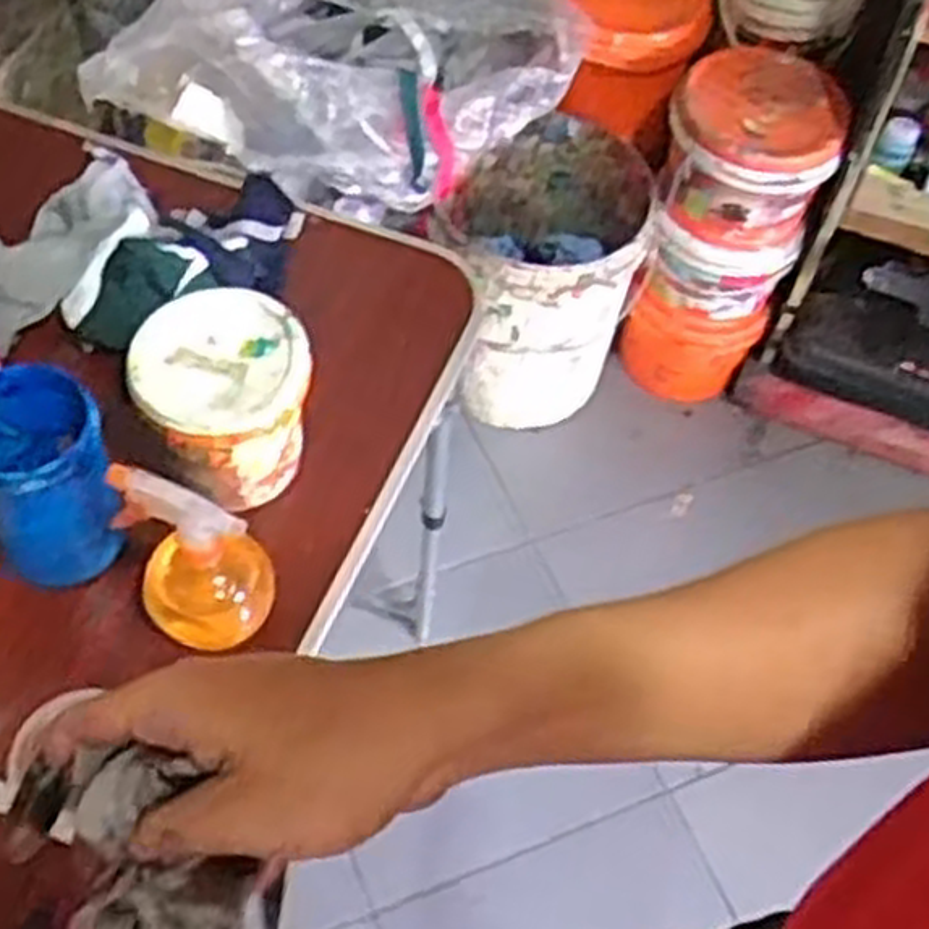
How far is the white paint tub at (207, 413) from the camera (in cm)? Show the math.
Edge pixels: (233, 287), (233, 512)
Actual size ≈ 17.1 cm
Size in pixels = 512 − 287 = 225 px
Focal length ≈ 1210 px
Depth = focal length × actual size ÷ size in pixels = 1210 × 17.1 ÷ 225 = 92.0 cm
